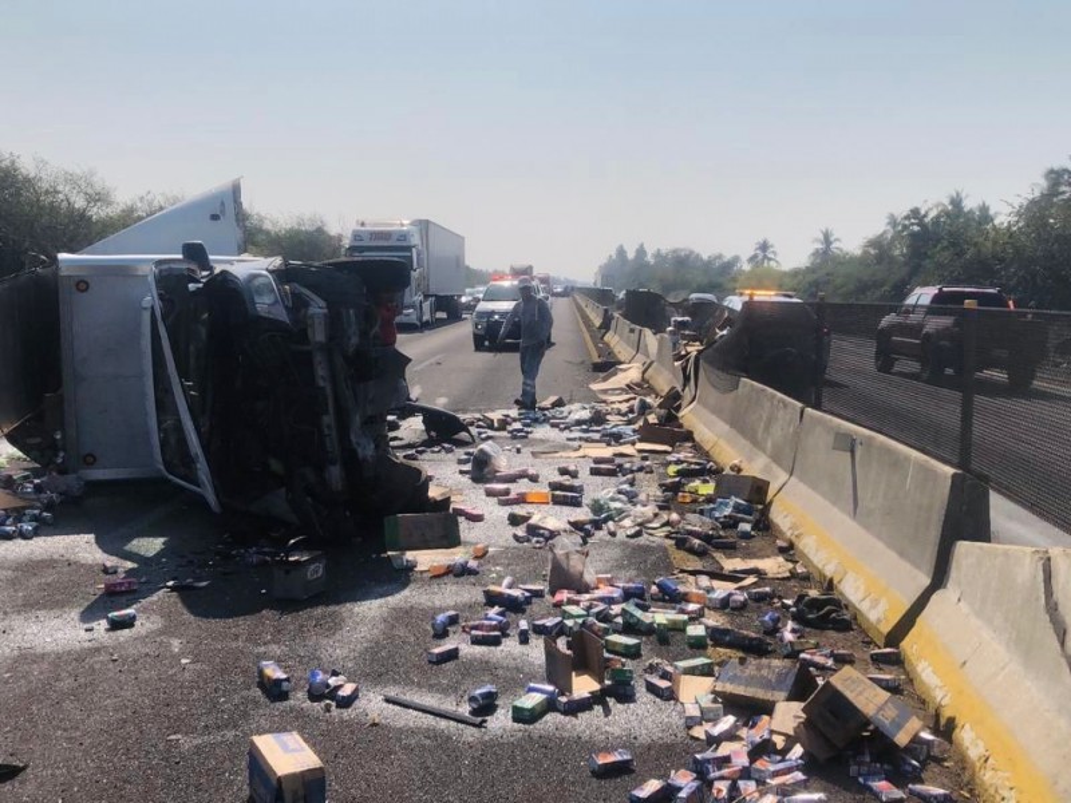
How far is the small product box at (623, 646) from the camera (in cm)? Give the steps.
Endpoints: (603, 641), (641, 650)
Real size ≈ 22.2 cm
Size in the image = √((641 − 603)² + (650 − 641)²) = 39 px
Focal length ≈ 960 px
Depth = focal length × real size ÷ size in the image = 960 × 22.2 ÷ 39 = 546.5 cm
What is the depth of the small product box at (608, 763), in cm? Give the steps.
Endpoints: (589, 766), (634, 760)
Real size ≈ 19.7 cm
Size in the image = √((634 − 589)² + (766 − 760)²) = 45 px
Depth = focal length × real size ÷ size in the image = 960 × 19.7 ÷ 45 = 420.3 cm
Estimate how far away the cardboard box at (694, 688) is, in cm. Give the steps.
Endpoints: (673, 686), (713, 686)
Real size ≈ 20.6 cm
Size in the image = 713 − 673 = 40 px
Depth = focal length × real size ÷ size in the image = 960 × 20.6 ÷ 40 = 494.4 cm
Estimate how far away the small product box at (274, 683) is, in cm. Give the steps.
Endpoints: (273, 661), (273, 701)
Real size ≈ 20.3 cm
Size in the image = 701 − 661 = 40 px
Depth = focal length × real size ÷ size in the image = 960 × 20.3 ÷ 40 = 487.2 cm
